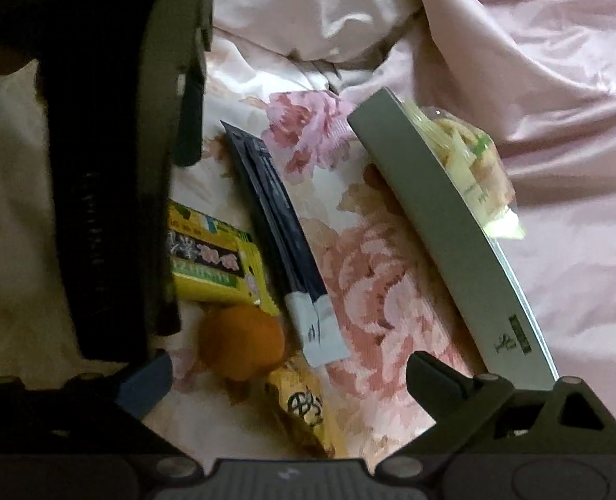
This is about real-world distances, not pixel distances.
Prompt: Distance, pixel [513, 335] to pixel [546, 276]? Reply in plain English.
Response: Pixel [546, 276] lies at a distance from pixel [513, 335] of about 34.1 cm.

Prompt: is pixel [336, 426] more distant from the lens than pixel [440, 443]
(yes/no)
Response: yes

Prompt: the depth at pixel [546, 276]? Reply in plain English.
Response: Pixel [546, 276] lies at roughly 45.8 cm from the camera.

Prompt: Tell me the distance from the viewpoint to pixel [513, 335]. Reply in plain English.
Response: Pixel [513, 335] appears at a camera distance of 19.3 cm.

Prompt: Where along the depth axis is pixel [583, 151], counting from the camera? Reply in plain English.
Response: The camera is separated from pixel [583, 151] by 36.4 cm.

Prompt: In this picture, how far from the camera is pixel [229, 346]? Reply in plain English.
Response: Pixel [229, 346] is at a depth of 15.2 cm.

